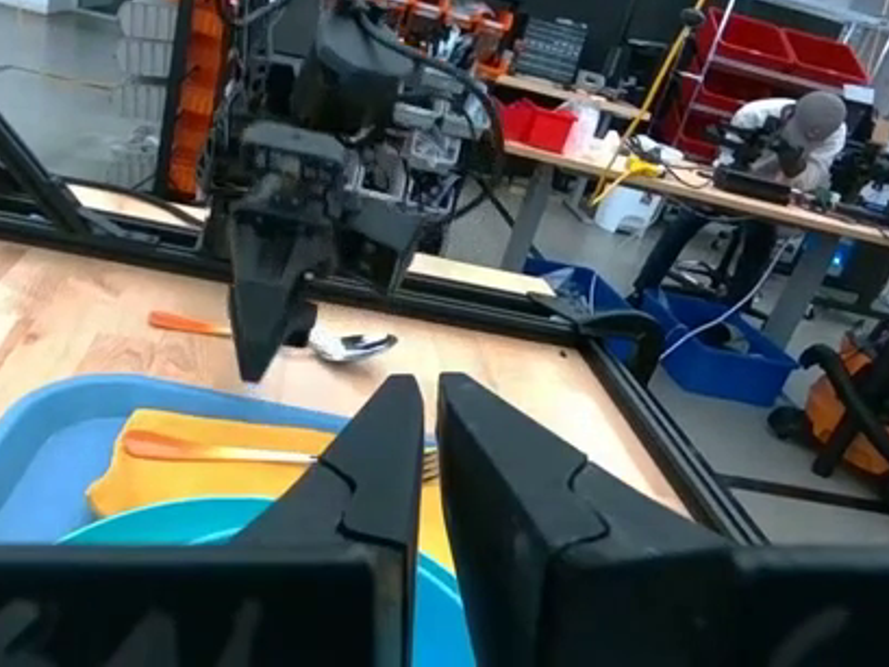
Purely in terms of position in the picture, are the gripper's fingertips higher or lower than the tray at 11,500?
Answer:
higher
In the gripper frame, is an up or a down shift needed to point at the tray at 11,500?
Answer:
down
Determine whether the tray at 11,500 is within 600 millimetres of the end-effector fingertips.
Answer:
yes
